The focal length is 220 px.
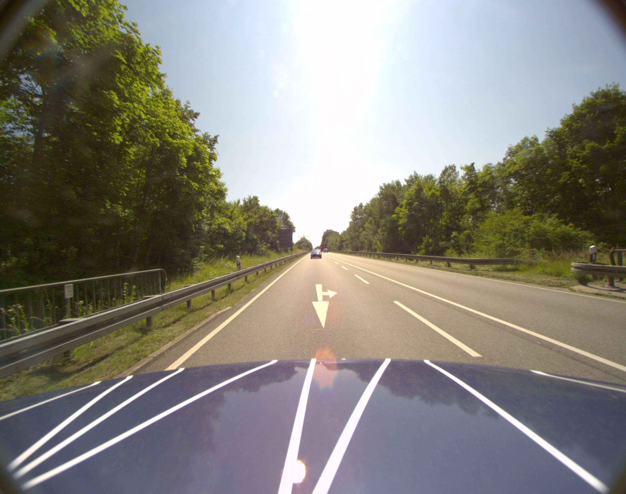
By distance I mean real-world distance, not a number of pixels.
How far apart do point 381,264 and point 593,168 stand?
14.9m

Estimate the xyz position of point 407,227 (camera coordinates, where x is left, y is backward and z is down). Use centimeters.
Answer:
(-1133, -2677, -269)

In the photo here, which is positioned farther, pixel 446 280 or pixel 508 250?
pixel 508 250

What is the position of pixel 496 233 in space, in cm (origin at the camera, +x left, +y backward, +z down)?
(-1265, -1523, -112)

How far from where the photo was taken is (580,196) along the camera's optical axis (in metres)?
14.7

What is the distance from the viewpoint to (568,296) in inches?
267

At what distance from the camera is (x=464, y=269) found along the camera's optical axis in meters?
12.8

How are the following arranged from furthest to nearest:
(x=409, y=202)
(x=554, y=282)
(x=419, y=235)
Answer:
(x=409, y=202)
(x=419, y=235)
(x=554, y=282)

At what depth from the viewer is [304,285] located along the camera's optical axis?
32.4 ft

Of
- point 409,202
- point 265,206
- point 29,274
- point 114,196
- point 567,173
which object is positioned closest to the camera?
point 114,196

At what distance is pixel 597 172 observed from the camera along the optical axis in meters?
13.4

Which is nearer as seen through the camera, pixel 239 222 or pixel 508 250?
pixel 508 250

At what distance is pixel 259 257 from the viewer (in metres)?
27.0

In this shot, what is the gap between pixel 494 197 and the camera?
2111 cm

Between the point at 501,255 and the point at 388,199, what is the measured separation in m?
22.9

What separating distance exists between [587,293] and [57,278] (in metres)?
16.0

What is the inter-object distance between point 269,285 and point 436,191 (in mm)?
24995

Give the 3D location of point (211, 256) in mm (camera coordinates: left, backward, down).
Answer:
(8026, -17242, 557)

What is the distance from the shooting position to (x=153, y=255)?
43.3 feet

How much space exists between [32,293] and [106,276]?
1825mm

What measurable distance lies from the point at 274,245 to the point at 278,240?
1.87m

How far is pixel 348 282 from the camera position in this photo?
1049 centimetres

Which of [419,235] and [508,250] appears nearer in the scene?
[508,250]
